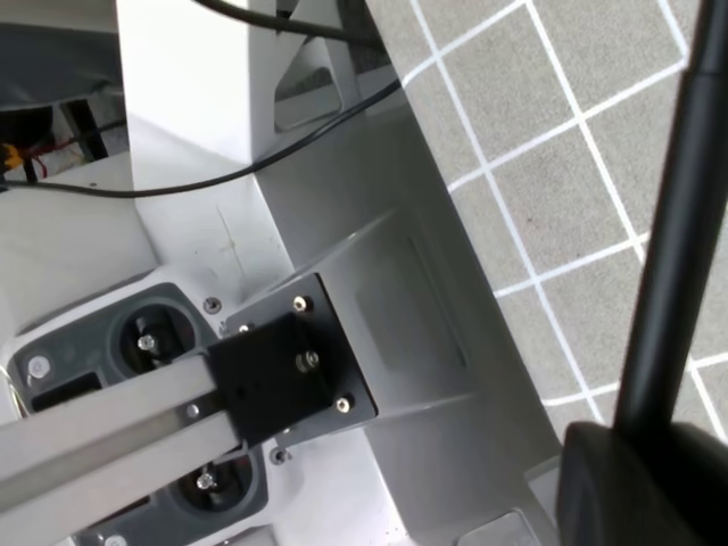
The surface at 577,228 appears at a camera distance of 309 millimetres.
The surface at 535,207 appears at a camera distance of 318 millimetres.
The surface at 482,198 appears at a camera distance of 331 millimetres.
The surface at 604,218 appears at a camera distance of 302 millimetres.
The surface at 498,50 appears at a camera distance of 314 millimetres.
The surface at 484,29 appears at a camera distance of 316 millimetres.
